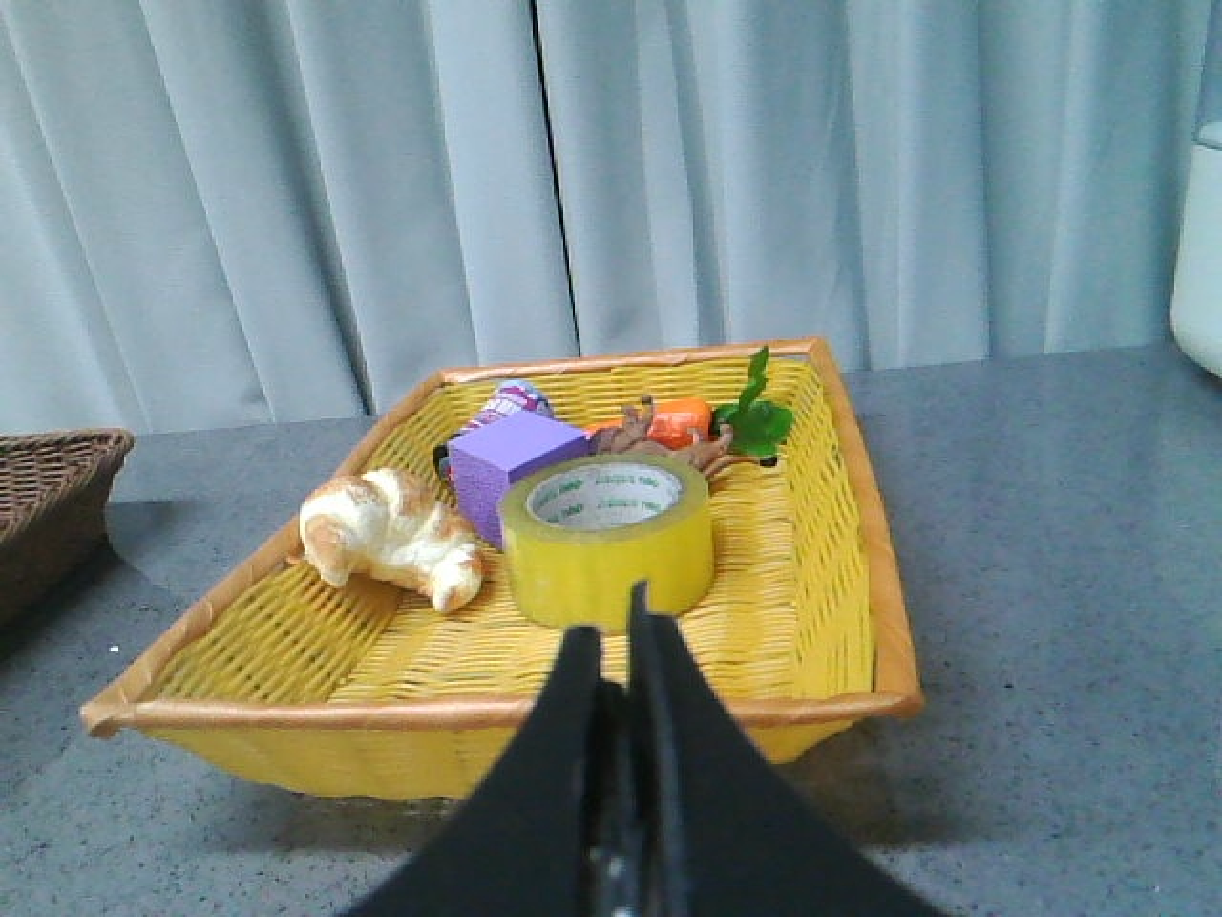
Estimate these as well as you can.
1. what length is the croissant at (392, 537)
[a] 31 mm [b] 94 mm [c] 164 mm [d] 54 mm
b
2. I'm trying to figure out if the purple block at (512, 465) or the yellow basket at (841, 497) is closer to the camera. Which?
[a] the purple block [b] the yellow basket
b
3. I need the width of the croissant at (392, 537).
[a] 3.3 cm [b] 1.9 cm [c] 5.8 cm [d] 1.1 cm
c
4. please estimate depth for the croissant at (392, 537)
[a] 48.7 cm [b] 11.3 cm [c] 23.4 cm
a
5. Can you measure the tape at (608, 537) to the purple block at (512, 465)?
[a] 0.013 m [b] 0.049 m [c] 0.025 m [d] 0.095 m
d
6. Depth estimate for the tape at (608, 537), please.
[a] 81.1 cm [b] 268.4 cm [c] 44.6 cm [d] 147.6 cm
c
